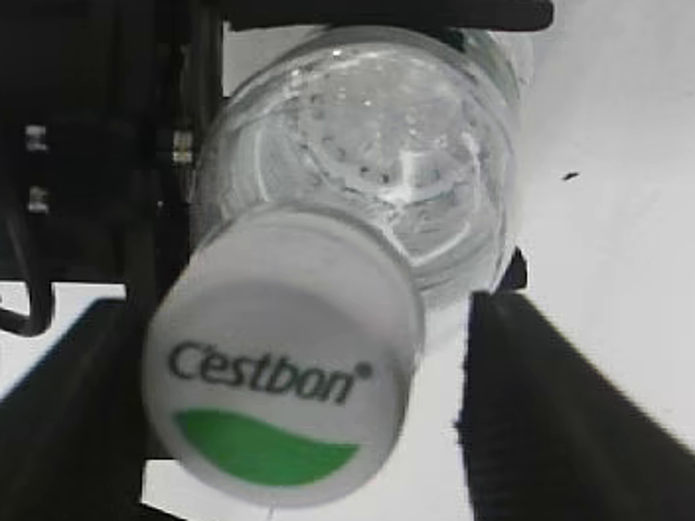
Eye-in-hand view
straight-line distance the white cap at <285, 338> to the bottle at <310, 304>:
0.5 cm.
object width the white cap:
3.0 cm.
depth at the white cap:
10.6 cm.
